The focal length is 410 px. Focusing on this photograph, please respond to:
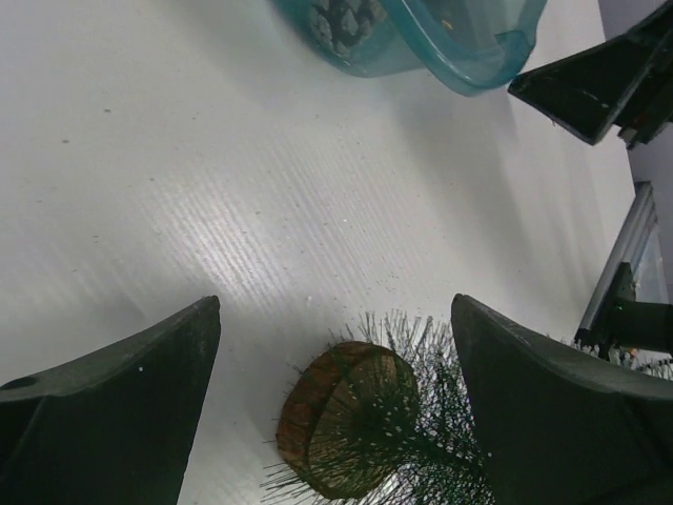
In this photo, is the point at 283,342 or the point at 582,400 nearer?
the point at 582,400

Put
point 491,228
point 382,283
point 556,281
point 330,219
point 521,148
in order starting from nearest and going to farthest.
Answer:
point 330,219
point 382,283
point 491,228
point 521,148
point 556,281

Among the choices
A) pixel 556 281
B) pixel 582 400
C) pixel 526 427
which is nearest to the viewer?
pixel 582 400

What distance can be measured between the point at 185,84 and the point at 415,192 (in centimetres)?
16.4

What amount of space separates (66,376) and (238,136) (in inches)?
5.73

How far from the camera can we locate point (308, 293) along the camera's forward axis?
0.738 feet

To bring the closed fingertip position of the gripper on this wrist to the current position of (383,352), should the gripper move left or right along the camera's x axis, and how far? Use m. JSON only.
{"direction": "right", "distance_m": 0.025}

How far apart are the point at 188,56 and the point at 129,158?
0.055 meters

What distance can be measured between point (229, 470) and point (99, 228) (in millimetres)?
125

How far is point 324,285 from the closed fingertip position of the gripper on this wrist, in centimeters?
8.3

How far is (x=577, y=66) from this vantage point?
0.272m

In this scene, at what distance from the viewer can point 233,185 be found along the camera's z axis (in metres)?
0.197

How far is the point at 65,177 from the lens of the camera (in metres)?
0.152

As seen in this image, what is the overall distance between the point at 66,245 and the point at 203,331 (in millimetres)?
70

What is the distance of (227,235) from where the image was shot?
0.194 metres

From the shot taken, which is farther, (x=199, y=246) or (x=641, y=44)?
(x=641, y=44)

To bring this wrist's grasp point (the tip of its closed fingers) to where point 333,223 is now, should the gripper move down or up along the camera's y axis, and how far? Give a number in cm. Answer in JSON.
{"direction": "up", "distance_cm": 3.3}

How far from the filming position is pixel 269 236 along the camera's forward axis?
20.9 centimetres

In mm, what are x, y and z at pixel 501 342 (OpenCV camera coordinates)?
(40, 23, 103)

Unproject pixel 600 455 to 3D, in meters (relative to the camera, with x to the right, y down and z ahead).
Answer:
(0.042, 0.033, 0.064)

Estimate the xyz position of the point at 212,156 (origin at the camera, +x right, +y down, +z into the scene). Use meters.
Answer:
(-0.060, -0.044, 0.190)

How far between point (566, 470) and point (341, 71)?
0.228 meters

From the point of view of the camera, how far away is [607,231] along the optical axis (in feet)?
1.852

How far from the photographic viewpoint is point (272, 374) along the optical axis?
209mm

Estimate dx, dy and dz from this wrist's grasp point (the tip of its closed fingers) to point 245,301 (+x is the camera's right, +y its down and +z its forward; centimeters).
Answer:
(-4.5, 0.7, 5.0)

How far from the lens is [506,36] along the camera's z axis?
22.7 centimetres
